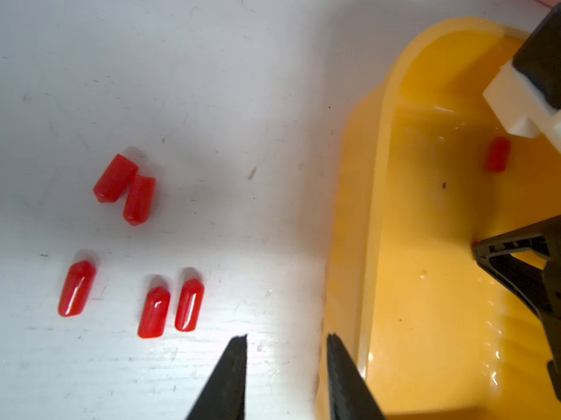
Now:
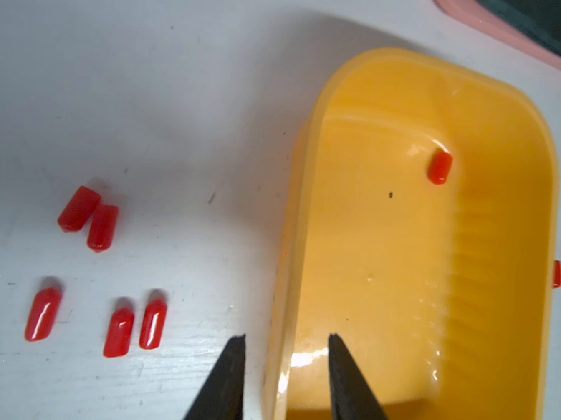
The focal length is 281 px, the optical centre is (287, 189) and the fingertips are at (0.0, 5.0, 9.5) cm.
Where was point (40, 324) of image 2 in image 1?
[73, 300]
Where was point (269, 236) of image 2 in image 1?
[310, 216]
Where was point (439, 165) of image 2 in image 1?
[497, 151]
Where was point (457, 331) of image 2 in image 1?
[517, 331]
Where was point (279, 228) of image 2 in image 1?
[322, 209]
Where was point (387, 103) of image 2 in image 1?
[447, 81]
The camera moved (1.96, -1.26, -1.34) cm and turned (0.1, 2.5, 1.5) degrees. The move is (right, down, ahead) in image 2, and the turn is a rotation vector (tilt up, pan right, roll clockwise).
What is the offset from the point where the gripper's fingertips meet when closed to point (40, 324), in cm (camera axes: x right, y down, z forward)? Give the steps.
Match in image 1: (73, 300)
Lens distortion: small
With the camera's turn undone = (73, 300) rotated by (-0.1, -2.5, -1.5) degrees = (56, 310)
Disparity in x = 56 − 40 = 16 px
Pixels from centre = 56 − 287 = -231 px
Depth = (focal length × move right − pixels from centre × move ahead) ÷ disparity = (281 × 1.96 − (-231) × (-1.34)) ÷ 16 = (550.76 − 309.54) ÷ 16 = 241.22 ÷ 16 = 15.1 cm
Right of the camera ≈ -13.3 cm
Down from the camera ≈ 6.9 cm
From the fingertips = (right, down, depth) − fingertips = (-13.3, 6.9, 15.1) − (0.0, 5.0, 9.5) = (-13.3, 1.9, 5.6) cm
Between the fingers? no
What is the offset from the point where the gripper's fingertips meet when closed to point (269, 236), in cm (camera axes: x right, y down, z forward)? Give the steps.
Match in image 1: (310, 216)
Lens distortion: small
With the camera's turn undone = (310, 216) rotated by (-0.1, -2.5, -1.5) degrees = (298, 216)
Disparity in x = 298 − 269 = 29 px
Pixels from centre = 298 − 287 = 11 px
Depth = (focal length × move right − pixels from centre × move ahead) ÷ disparity = (281 × 1.96 − 11 × (-1.34)) ÷ 29 = (550.76 − (-14.74)) ÷ 29 = 565.5 ÷ 29 = 19.5 cm
Right of the camera ≈ -1.2 cm
Down from the camera ≈ 3.0 cm
From the fingertips = (right, down, depth) − fingertips = (-1.2, 3.0, 19.5) − (0.0, 5.0, 9.5) = (-1.2, -2.0, 10.0) cm
Between the fingers? no
